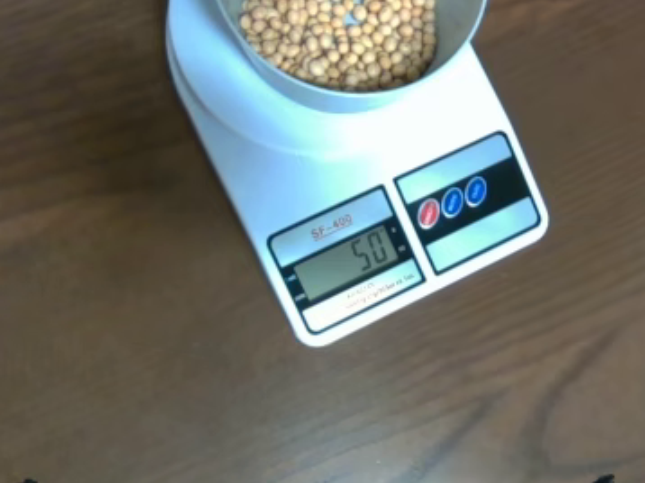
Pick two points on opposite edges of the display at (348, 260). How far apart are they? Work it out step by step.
Actual span ~ 5.1 cm
Edges: (302, 282), (390, 242)
Span in the image = sqrt((390 - 302)**2 + (282 - 242)**2) = 97 px
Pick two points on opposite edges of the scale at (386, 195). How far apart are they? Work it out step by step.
Actual span ~ 15.1 cm
Edges: (224, 183), (478, 59)
Span in the image = sqrt((478 - 224)**2 + (183 - 59)**2) = 283 px
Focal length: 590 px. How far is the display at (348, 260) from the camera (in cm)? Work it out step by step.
Distance from the camera = focal length * actual span / span in the image = 590 * 5.1 / 97 = 31.0 cm
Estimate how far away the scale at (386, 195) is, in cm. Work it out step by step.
Distance from the camera = focal length * actual span / span in the image = 590 * 15.1 / 283 = 31.5 cm
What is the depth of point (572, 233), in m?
0.336
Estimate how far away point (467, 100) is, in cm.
30.9
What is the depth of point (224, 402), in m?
0.308
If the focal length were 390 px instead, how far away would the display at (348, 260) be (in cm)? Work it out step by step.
Distance from the camera = focal length * actual span / span in the image = 390 * 5.1 / 97 = 20.5 cm
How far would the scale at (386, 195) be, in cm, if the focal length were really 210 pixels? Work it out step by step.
Distance from the camera = focal length * actual span / span in the image = 210 * 15.1 / 283 = 11.2 cm
